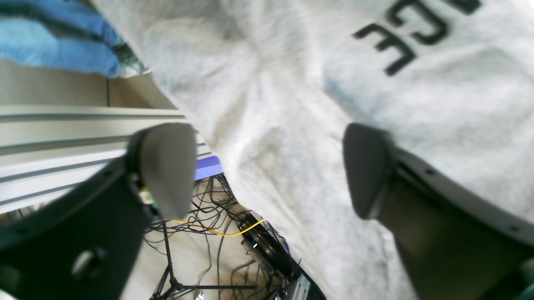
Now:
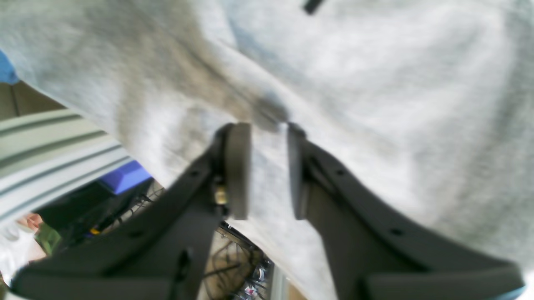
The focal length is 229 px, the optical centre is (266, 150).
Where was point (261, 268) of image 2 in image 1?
[277, 296]
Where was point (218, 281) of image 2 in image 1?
[231, 298]
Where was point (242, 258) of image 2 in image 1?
[260, 280]
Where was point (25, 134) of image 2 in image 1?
[140, 121]
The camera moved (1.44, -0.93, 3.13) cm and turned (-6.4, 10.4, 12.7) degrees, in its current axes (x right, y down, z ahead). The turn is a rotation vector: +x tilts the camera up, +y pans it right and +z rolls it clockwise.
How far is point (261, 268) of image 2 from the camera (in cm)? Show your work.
In image 1: (277, 296)
Lens distortion: small
Corrected for the turn = (277, 296) rotated by (6.4, -10.4, -12.7) degrees = (263, 261)
Shift in y = 261 - 268 = -7 px, too small to triangulate
Estimated depth ≈ 103.7 cm
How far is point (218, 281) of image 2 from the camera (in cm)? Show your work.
In image 1: (231, 298)
Lens distortion: small
Corrected for the turn = (231, 298) rotated by (6.4, -10.4, -12.7) degrees = (221, 276)
Shift in y = 276 - 281 = -5 px, too small to triangulate
Estimated depth ≈ 103.0 cm
